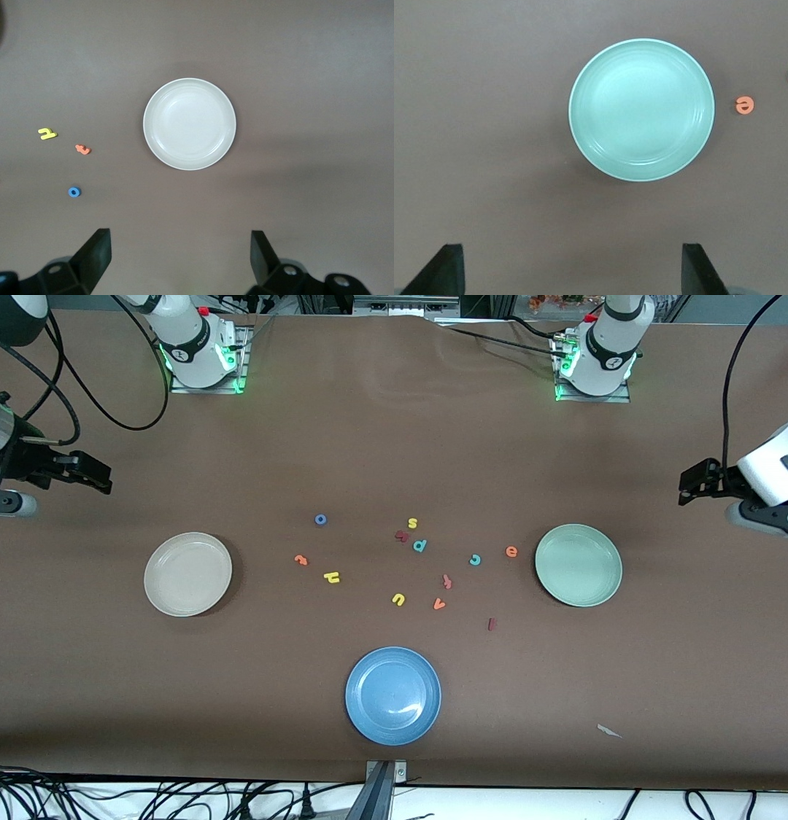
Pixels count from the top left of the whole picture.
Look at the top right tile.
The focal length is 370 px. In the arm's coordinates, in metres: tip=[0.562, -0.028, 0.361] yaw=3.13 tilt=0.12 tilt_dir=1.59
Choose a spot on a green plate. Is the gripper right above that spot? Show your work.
Green plate: at (642, 110)
Where the gripper would land: (588, 103)
Offset right in the picture ~ 0.075 m
Offset up in the picture ~ -0.012 m
Picture right, in the arm's axes = (cos(yaw), sin(yaw)) = (cos(3.13), sin(3.13)) = (-1.000, 0.012)
Picture up, in the arm's axes = (-sin(yaw), cos(yaw)) = (-0.012, -1.000)
Move = offset right * picture right + offset up * picture up = 0.075 * (-1.000, 0.012) + (-0.012) * (-0.012, -1.000) = (-0.075, 0.013) m
New position = tip + move = (0.562, -0.028) + (-0.075, 0.013) = (0.487, -0.015) m
Distance to move = sqrt((-0.075)**2 + 0.013**2) = 0.076 m
Lined up (within 0.02 m)? 0.076 >= 0.02, so no
